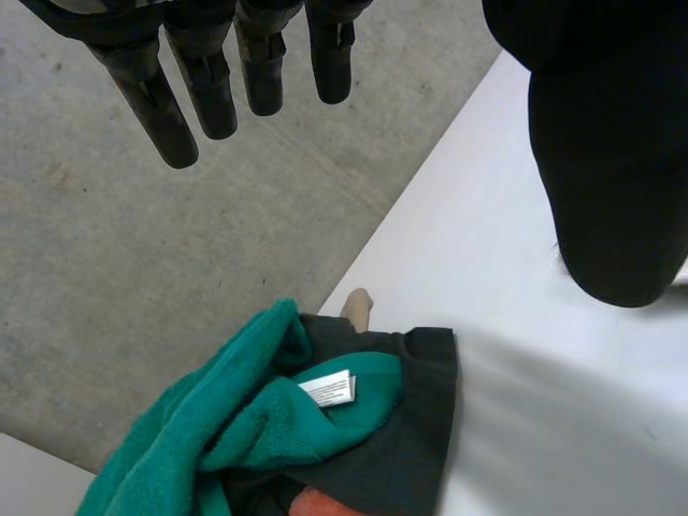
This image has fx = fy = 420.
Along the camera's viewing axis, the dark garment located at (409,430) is 28.1 centimeters out.
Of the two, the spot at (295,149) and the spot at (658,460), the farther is the spot at (295,149).
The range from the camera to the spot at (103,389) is 59.8 centimeters.
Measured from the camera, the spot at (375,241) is 67.2 centimeters away.
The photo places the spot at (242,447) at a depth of 28.4 centimeters.
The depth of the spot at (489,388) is 29.0 centimeters.
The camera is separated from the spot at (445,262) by 44.3 centimeters.
